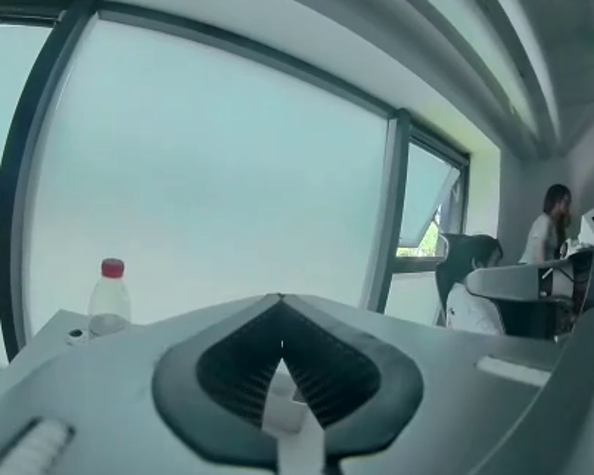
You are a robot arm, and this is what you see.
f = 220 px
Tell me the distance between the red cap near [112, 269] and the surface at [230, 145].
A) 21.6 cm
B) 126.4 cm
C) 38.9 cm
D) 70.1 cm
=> D
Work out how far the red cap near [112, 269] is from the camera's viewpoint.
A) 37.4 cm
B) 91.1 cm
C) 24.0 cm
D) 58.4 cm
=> C
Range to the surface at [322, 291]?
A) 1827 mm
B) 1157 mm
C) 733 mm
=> B
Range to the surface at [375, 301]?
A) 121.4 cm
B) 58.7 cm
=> A
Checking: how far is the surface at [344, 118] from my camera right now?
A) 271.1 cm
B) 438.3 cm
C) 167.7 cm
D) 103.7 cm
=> D
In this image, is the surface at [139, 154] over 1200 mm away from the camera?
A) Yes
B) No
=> B
